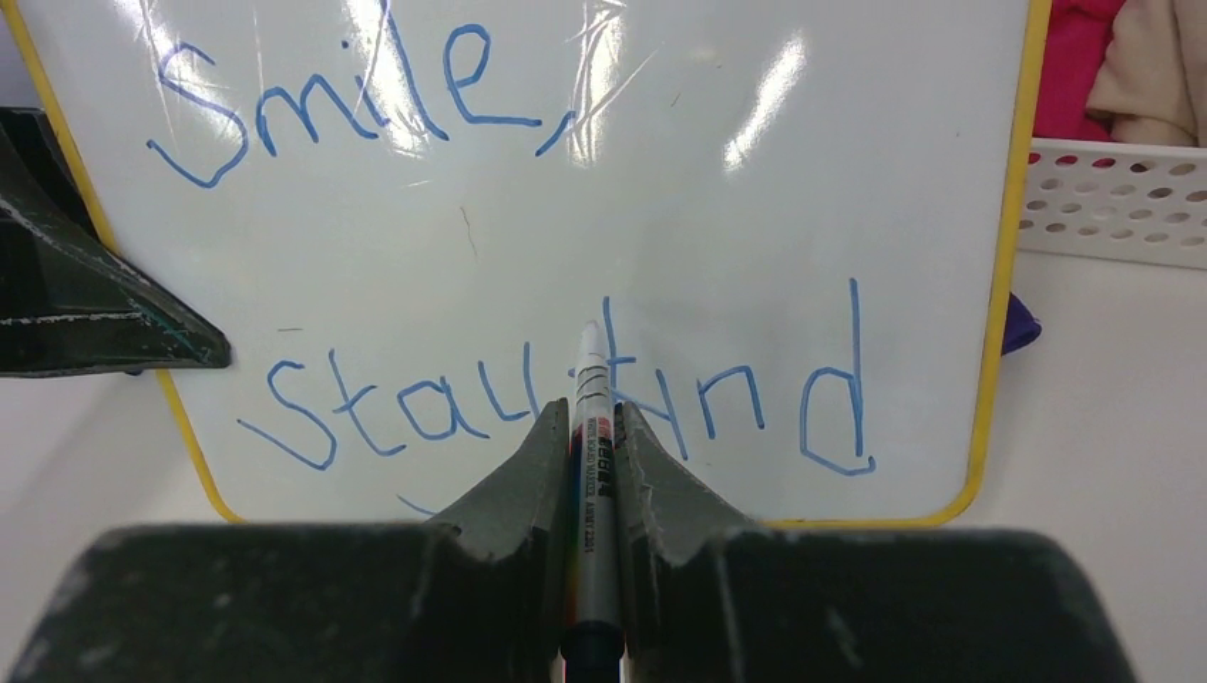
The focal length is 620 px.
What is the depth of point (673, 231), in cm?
22.2
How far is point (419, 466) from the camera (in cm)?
27.6
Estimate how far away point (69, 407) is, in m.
0.405
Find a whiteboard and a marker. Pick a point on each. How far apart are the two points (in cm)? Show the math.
Whiteboard: at (413, 181), depth ≈ 22.7 cm
Marker: at (592, 639), depth ≈ 8.2 cm
Offset in the image plane ≈ 12.0 cm
Depth offset = 22.7 − 8.2 = 14.5 cm
Straight-line distance = √(offset in the image plane² + depth offset²) = √(12.0² + 14.5²) = 18.8 cm
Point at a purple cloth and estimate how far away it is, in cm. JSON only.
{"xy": [1024, 327], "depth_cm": 29.8}
